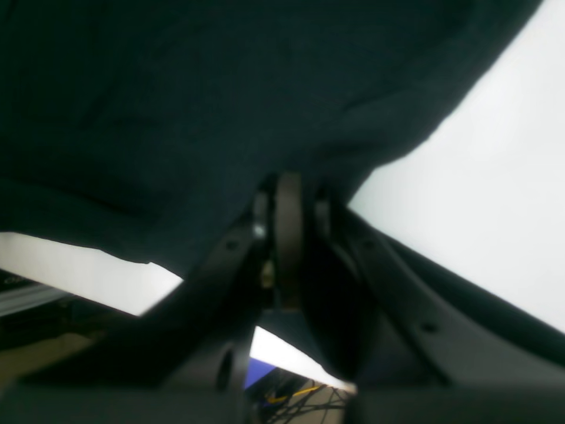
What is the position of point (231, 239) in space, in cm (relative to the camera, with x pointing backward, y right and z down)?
(-8.9, -1.4, 0.8)

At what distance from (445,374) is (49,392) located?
2.09 inches

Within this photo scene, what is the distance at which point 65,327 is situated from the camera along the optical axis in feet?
3.046

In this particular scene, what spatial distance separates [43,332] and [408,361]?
1102 mm

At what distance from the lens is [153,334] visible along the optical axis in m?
0.058

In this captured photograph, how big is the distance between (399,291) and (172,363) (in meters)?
0.045

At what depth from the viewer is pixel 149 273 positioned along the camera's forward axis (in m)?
0.256

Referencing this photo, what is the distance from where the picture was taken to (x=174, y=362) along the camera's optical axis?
0.051 meters

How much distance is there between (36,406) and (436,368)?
53 mm

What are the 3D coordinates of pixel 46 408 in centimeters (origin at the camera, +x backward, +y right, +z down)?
(-3.9, -2.8, 2.3)

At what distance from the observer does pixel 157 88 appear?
212 millimetres

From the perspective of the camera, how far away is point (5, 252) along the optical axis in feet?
1.537

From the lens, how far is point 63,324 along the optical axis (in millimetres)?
937

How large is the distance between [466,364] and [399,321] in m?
0.013

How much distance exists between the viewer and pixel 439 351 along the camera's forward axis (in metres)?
0.051

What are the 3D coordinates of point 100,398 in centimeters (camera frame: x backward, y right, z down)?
(-4.0, -2.2, 2.2)

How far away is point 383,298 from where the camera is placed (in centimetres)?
6.5

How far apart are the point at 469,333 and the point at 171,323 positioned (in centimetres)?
5.4
